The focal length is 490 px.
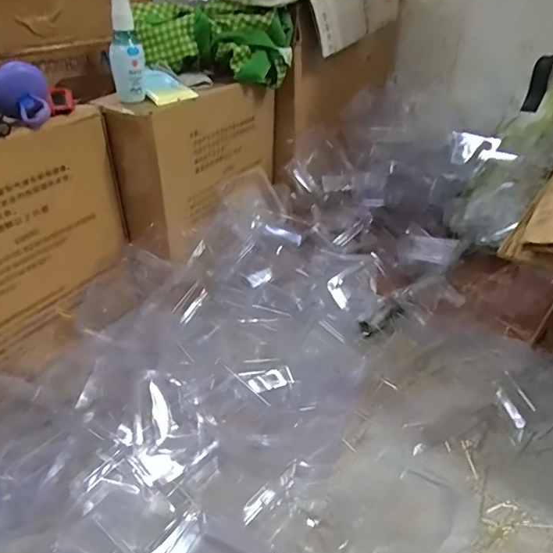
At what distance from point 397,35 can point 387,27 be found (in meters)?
0.07

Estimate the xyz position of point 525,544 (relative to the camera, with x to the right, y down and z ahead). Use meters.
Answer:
(0.207, 0.225, 0.409)

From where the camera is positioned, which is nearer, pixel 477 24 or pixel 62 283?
pixel 62 283

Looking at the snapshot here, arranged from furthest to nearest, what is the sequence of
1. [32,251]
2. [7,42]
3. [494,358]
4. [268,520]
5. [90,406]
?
[7,42] → [494,358] → [32,251] → [90,406] → [268,520]

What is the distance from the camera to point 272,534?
40.4cm

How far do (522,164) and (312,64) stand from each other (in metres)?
0.36

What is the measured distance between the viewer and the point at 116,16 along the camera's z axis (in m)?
0.56

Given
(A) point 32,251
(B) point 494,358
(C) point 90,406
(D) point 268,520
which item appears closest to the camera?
(D) point 268,520

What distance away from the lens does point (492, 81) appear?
94.2 centimetres

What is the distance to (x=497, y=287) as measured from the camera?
2.486ft

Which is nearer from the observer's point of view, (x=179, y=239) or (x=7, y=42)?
(x=179, y=239)

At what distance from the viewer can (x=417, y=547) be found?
15.76 inches

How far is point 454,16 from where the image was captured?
95.0 centimetres

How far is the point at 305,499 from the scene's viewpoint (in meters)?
0.44

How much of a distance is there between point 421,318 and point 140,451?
399 mm

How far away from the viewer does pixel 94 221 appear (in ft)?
1.98

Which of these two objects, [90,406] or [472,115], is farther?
[472,115]

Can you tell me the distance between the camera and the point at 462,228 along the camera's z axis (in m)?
0.84

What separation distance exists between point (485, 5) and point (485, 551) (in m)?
0.88

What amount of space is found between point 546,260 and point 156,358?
39.5 cm

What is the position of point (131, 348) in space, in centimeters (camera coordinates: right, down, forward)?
(-16.1, 8.1, 52.7)

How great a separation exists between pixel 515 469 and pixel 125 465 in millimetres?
371

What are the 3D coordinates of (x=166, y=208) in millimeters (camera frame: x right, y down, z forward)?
(-140, -84, 618)
